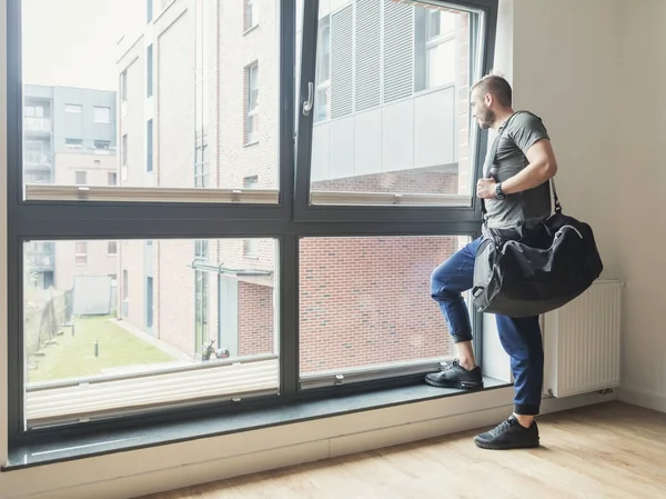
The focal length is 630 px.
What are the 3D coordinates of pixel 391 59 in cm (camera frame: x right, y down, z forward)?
(29, -95, 319)

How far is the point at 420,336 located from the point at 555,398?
860mm

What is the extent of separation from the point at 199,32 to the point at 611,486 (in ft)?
8.33

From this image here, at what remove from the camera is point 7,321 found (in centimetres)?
229

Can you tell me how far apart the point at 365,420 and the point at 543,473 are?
793 millimetres

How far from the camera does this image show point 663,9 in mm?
3531

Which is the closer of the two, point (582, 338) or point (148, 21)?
point (148, 21)

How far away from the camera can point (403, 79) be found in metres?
3.24

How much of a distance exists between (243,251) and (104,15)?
1135 millimetres

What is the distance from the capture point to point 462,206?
3.48 metres

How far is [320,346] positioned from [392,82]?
53.9 inches

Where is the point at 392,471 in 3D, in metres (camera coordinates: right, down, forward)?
(0.25, 0.94, 2.68)

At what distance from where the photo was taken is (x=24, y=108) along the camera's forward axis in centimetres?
240

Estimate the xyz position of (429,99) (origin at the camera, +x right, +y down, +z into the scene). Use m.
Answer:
(0.51, -0.79, 3.34)

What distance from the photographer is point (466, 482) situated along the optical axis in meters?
2.56

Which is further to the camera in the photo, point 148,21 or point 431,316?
point 431,316

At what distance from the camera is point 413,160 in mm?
3328

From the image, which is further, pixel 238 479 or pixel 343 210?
pixel 343 210

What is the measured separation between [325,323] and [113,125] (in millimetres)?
1347

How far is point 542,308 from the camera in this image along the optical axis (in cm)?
271

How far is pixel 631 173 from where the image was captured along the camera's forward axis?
3.75 m
